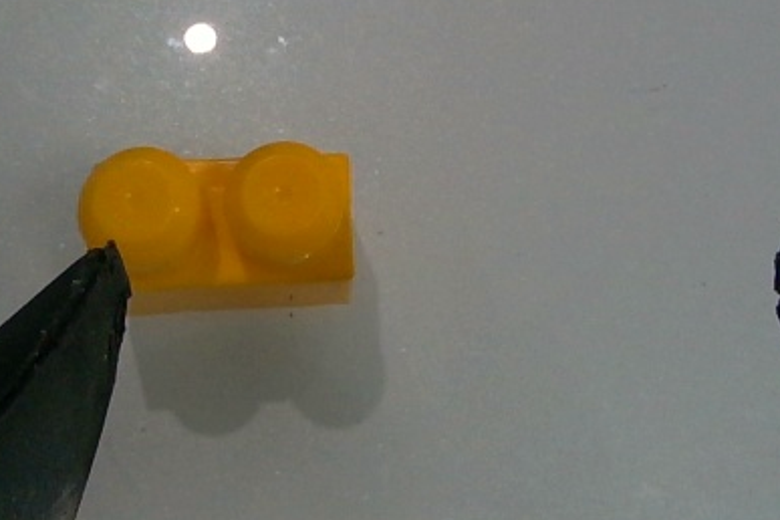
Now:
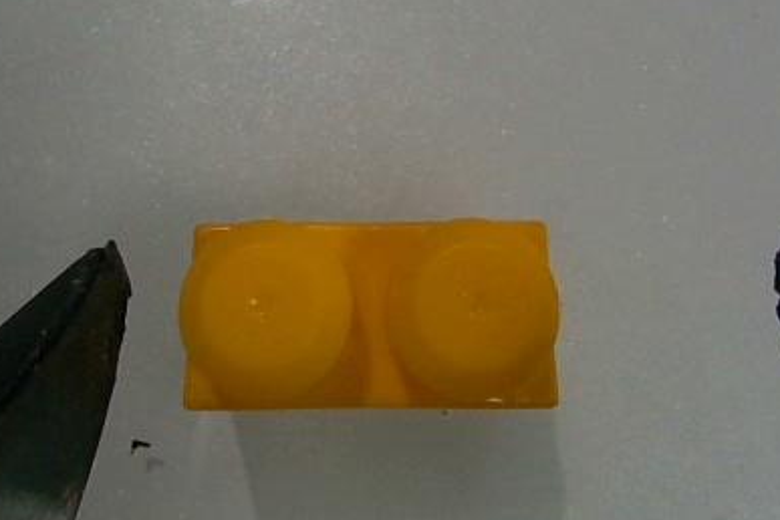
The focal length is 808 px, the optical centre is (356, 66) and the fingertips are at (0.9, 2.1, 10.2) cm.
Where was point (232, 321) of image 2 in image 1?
[114, 210]
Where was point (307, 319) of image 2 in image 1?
[165, 208]
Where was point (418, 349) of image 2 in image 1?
[243, 228]
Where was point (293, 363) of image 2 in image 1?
[155, 239]
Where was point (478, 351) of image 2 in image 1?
[282, 223]
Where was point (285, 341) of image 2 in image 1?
[151, 224]
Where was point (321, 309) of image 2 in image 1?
[176, 203]
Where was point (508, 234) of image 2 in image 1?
[317, 157]
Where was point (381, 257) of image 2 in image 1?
[226, 177]
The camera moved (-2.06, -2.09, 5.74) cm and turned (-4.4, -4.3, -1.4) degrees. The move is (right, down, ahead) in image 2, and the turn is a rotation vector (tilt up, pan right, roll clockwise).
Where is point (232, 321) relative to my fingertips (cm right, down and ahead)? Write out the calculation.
Same point in image 1: (114, 210)
Lens distortion: small
Corrected for the turn = (114, 210) rotated by (4.4, 4.3, 1.4) degrees = (178, 140)
Shift in y = 140 - 321 = -181 px
Pixels from centre = 140 - 66 = 74 px
Depth = (focal length * move down - pixels from centre * move ahead) / shift = (808 * (-2.09) - 74 * 5.74) / (-181) = (-1688.72 - 424.76) / (-181) = -2113.48 / (-181) = 11.7 cm
Right of the camera = (x - centre x) * depth / focal length = (232 - 356) * 11.7 / 808 = -1.8 cm
Down from the camera = (y - centre y) * depth / focal length = (321 - 66) * 11.7 / 808 = 3.7 cm
From the fingertips = (right, down, depth) - fingertips = (-1.8, 3.7, 11.7) - (0.9, 2.1, 10.2) = (-2.7, 1.6, 1.5) cm
Between the fingers? no
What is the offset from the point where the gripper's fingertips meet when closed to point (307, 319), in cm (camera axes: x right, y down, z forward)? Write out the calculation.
Same point in image 1: (165, 208)
Lens distortion: small
Corrected for the turn = (165, 208) rotated by (4.4, 4.3, 1.4) degrees = (227, 139)
Shift in y = 139 - 319 = -180 px
Pixels from centre = 139 - 66 = 73 px
Depth = (focal length * move down - pixels from centre * move ahead) / shift = (808 * (-2.09) - 73 * 5.74) / (-180) = (-1688.72 - 419.02) / (-180) = -2107.74 / (-180) = 11.7 cm
Right of the camera = (x - centre x) * depth / focal length = (307 - 356) * 11.7 / 808 = -0.7 cm
Down from the camera = (y - centre y) * depth / focal length = (319 - 66) * 11.7 / 808 = 3.7 cm
From the fingertips = (right, down, depth) - fingertips = (-0.7, 3.7, 11.7) - (0.9, 2.1, 10.2) = (-1.6, 1.6, 1.5) cm
Between the fingers? no
